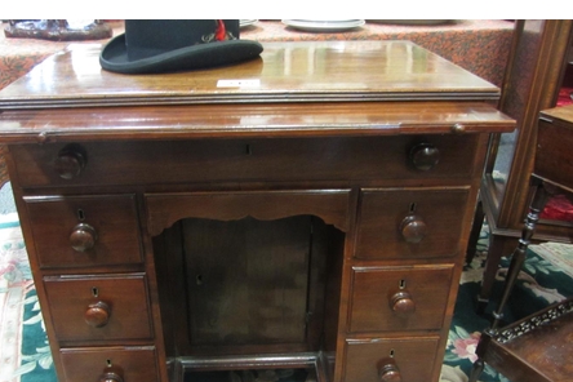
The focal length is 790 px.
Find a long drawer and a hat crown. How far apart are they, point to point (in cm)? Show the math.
Long drawer: at (248, 161), depth ~ 126.1 cm
Hat crown: at (170, 34), depth ~ 137.0 cm
Gap in the image plane ~ 27.2 cm
Depth gap = 137.0 - 126.1 = 10.9 cm
Distance = sqrt(gap in the image plane**2 + depth gap**2) = sqrt(27.2**2 + 10.9**2) = 29.3 cm
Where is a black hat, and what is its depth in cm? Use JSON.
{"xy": [176, 47], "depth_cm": 139.0}
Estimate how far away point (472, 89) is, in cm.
126.7
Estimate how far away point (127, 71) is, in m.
1.36
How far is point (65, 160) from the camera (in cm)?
121.9
